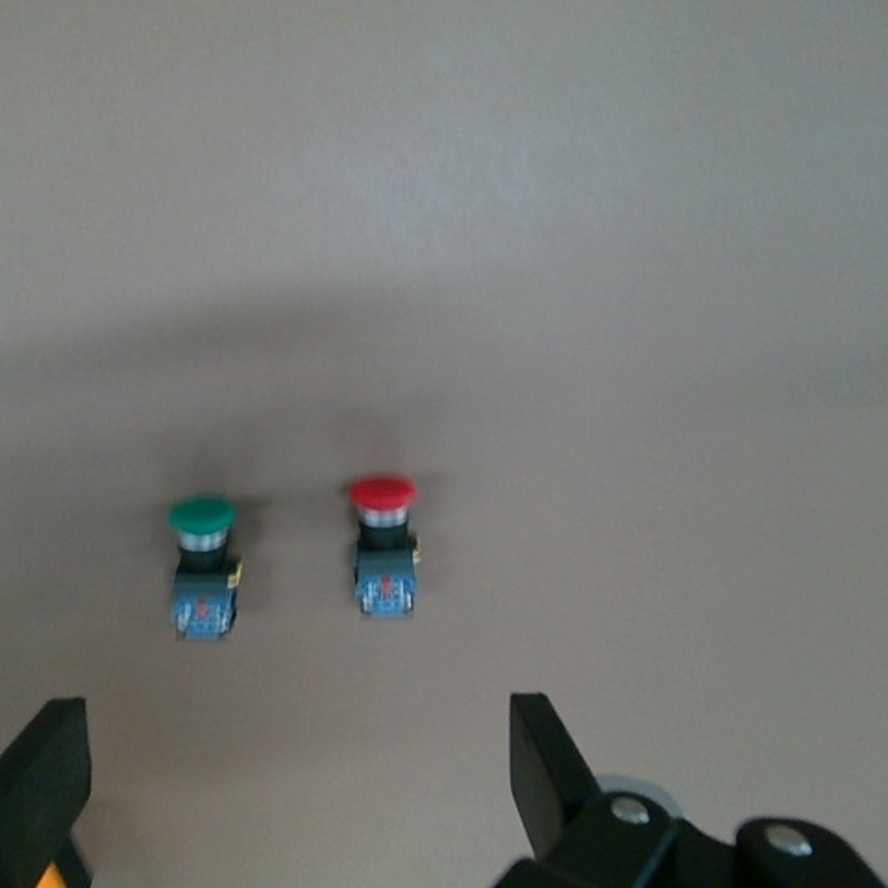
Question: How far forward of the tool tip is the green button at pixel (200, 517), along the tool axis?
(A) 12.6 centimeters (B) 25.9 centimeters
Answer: (B)

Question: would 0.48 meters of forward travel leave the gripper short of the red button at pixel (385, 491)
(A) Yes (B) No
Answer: (B)

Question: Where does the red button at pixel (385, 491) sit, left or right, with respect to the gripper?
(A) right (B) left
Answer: (A)

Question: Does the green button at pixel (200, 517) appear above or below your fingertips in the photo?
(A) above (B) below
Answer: (A)

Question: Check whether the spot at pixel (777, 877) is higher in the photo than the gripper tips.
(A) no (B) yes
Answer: (A)

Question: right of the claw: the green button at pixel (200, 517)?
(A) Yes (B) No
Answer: (B)

